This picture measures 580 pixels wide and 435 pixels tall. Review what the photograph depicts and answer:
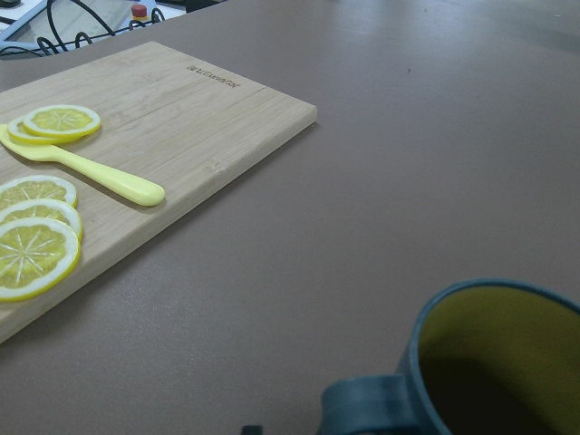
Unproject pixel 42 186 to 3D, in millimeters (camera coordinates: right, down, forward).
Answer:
(-172, -23, 292)

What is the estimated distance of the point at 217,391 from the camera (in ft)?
0.71

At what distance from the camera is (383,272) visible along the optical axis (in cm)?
28.8

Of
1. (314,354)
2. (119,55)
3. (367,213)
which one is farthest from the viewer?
(119,55)

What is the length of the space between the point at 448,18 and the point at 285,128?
0.51 m

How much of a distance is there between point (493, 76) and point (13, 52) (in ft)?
2.34

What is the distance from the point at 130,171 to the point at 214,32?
35.2cm

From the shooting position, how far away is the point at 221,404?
214 mm

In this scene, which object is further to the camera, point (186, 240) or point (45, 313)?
point (186, 240)

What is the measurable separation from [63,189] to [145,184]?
55 mm

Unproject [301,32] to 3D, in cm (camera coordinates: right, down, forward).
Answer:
(1.6, -27.5, 61.7)

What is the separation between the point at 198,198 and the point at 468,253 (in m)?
0.20

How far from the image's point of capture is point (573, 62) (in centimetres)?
62.5

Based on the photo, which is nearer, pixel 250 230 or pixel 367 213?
pixel 250 230

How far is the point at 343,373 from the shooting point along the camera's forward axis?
0.759 feet

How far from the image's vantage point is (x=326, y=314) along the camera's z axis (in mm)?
258

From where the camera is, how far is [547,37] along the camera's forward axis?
2.293 feet

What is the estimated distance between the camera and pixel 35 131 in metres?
0.33

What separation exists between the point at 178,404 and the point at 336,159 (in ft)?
0.81

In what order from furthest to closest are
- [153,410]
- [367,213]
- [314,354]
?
[367,213]
[314,354]
[153,410]

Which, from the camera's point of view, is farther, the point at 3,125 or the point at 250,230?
the point at 3,125

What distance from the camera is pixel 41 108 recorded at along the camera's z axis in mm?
356

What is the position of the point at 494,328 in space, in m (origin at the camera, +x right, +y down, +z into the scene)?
(0.079, 0.042, 0.163)
